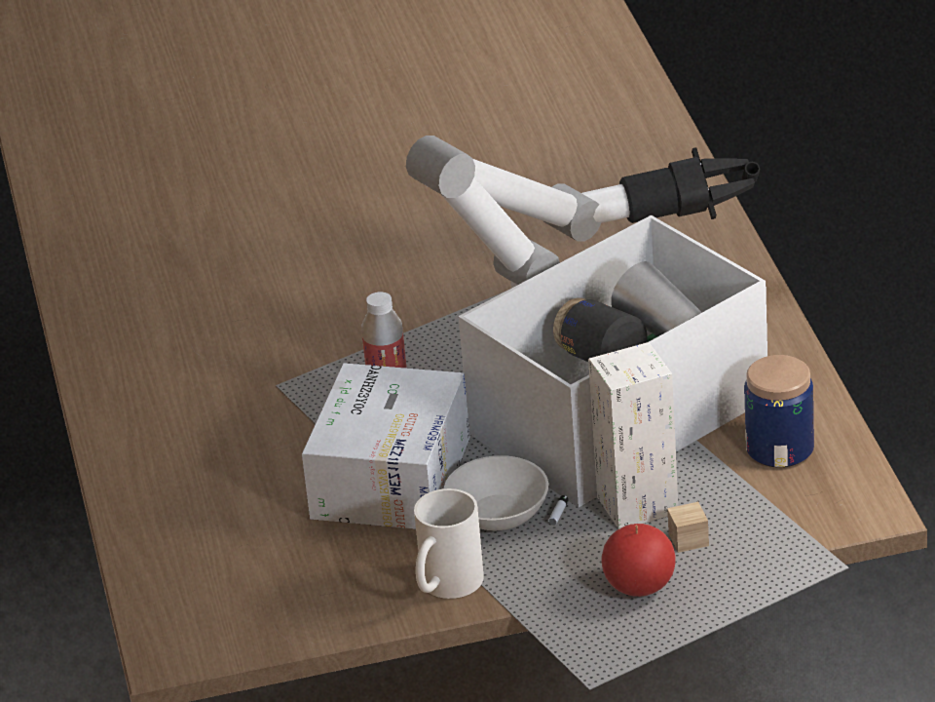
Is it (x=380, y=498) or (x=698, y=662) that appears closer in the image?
(x=380, y=498)

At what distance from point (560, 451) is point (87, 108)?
1147 mm

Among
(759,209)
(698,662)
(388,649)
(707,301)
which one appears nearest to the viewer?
(388,649)

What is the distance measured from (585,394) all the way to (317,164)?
2.815ft

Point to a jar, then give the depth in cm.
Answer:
[596, 329], 394.4 cm

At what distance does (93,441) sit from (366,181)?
0.632m

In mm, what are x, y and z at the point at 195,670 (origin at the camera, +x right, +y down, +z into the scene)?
(-298, 350, 3714)

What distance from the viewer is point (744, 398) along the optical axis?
392.0 cm

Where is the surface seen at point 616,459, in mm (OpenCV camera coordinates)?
(167, 122, 3800)

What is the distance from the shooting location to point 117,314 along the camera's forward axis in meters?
4.294

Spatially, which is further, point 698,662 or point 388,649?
point 698,662

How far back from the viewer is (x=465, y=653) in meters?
4.971

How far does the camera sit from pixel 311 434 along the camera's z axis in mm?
3890

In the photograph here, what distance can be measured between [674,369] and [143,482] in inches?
25.29

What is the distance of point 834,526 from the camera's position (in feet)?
12.594

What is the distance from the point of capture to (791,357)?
12.860ft

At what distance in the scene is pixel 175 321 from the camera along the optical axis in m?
4.272

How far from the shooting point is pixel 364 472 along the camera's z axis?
385.6 centimetres
